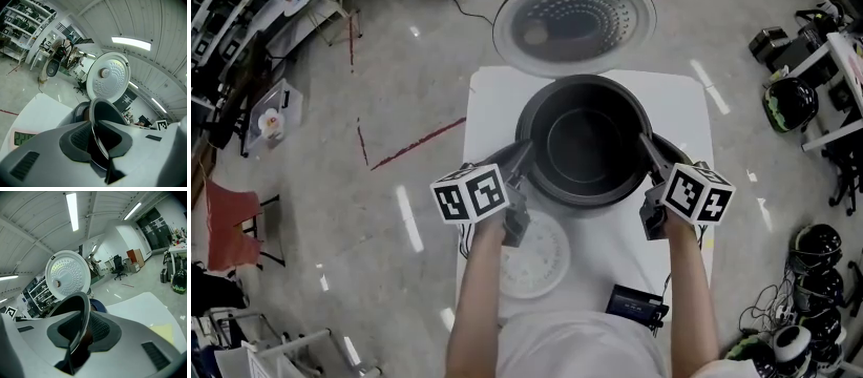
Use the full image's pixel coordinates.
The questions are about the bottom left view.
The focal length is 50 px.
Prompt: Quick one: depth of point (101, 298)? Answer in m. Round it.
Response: 2.0 m

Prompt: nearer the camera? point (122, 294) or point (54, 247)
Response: point (122, 294)

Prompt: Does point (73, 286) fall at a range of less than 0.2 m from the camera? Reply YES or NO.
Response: NO

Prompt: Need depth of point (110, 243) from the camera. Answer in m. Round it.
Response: 3.0 m

